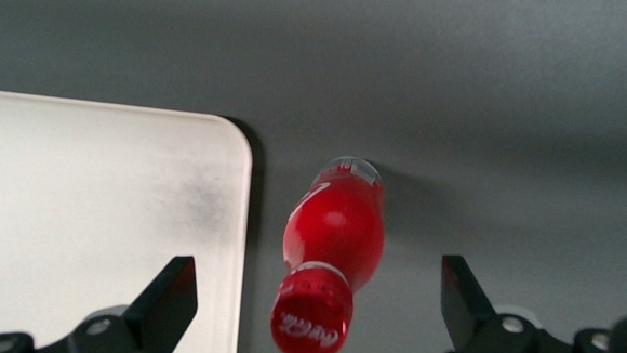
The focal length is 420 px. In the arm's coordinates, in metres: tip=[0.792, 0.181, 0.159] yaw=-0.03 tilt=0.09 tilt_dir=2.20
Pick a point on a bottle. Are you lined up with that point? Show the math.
Bottle: at (333, 231)
Where the gripper would land: (314, 263)
Gap right in the image ≈ 0.005 m
Gap up in the image ≈ 0.003 m
Image right, in the arm's axes = (cos(yaw), sin(yaw)) = (cos(-0.03), sin(-0.03)) = (1.000, -0.030)
Image up, in the arm's axes = (-sin(yaw), cos(yaw)) = (0.030, 1.000)
Move = gap right · image right + gap up · image up = 0.005 · (1.000, -0.030) + 0.003 · (0.030, 1.000) = (0.005, 0.003) m
New position = tip + move = (0.792, 0.181) + (0.005, 0.003) = (0.797, 0.184) m
Length of the move = √(0.005² + 0.003²) = 0.006 m
Lined up (within 0.02 m)? 0.006 < 0.02, so yes
